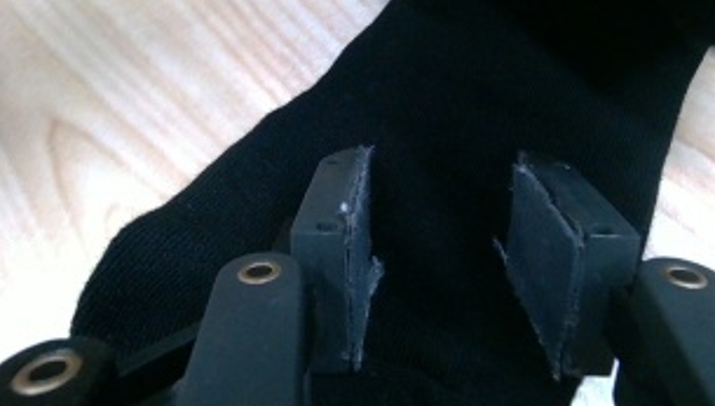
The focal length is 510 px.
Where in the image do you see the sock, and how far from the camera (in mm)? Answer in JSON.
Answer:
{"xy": [514, 71], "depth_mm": 117}

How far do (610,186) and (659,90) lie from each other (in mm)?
41

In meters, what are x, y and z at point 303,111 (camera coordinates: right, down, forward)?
(-0.012, -0.021, 0.115)

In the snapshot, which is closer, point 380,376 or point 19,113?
point 380,376

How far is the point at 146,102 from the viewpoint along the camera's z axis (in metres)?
0.134

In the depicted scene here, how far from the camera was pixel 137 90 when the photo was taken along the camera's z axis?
0.136 m

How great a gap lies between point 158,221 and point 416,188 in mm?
51

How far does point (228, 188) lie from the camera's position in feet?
0.343

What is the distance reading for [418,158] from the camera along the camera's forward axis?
4.26 inches

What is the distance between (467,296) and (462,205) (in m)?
0.019

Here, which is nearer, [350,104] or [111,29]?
[350,104]

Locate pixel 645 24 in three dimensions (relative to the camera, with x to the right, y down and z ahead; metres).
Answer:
(0.078, -0.048, 0.129)

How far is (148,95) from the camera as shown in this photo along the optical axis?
135 mm

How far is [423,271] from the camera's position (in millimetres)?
96

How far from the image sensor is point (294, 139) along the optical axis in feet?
0.363

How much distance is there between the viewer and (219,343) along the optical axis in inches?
2.21

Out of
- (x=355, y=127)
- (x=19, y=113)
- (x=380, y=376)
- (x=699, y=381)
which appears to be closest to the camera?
(x=699, y=381)

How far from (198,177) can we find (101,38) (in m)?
0.063
